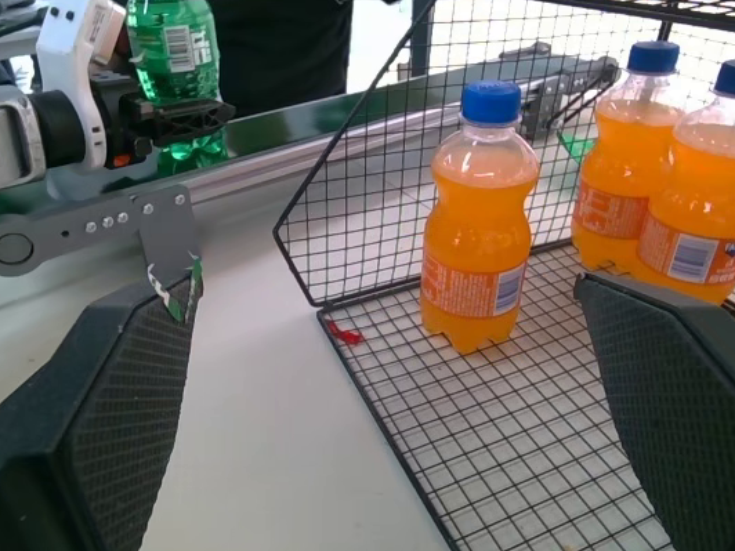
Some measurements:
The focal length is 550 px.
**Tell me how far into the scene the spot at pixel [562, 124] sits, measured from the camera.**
The depth is 635mm.

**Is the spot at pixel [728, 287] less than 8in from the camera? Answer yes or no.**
No

